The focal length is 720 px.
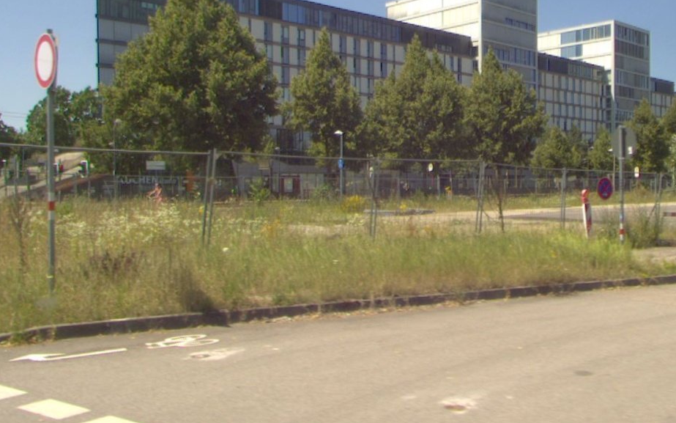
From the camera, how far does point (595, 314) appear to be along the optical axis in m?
9.07

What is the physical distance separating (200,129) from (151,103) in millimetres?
3662

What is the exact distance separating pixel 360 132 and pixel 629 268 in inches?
1521

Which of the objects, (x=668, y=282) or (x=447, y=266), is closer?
(x=447, y=266)

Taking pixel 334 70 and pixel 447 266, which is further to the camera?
pixel 334 70

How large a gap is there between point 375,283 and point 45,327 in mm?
4174

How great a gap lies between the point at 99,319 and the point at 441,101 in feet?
160

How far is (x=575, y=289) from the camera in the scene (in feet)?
37.5

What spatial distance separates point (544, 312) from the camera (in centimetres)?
926

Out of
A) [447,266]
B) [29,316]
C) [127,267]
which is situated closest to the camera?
[29,316]

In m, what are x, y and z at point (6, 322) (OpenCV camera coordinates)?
(-3.44, 1.11, 7.95)

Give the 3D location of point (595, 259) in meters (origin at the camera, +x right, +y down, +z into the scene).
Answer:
(4.47, 0.81, 12.16)

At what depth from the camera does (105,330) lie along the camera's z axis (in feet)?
26.7

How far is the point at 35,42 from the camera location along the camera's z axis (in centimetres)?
851

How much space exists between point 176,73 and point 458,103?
77.7ft

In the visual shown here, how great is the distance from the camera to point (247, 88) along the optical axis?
1693 inches

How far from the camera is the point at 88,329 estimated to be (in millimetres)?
8155

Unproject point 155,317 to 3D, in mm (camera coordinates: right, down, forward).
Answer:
(-2056, 1150, 8499)

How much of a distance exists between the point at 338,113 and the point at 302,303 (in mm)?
41844

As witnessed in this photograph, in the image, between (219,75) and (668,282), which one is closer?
(668,282)

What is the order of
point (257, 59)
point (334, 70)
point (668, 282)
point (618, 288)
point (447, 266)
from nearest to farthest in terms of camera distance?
point (447, 266)
point (618, 288)
point (668, 282)
point (257, 59)
point (334, 70)

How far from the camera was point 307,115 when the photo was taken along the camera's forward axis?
50.0 metres

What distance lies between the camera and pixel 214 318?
8804mm
